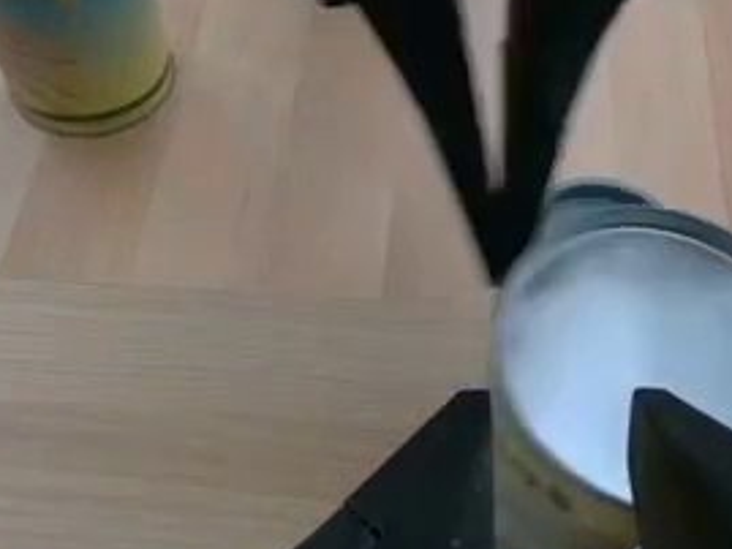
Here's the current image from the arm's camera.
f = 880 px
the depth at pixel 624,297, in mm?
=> 181 mm
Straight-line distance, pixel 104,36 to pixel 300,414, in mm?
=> 167 mm
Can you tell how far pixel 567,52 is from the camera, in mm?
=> 169 mm
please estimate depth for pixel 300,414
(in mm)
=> 265 mm
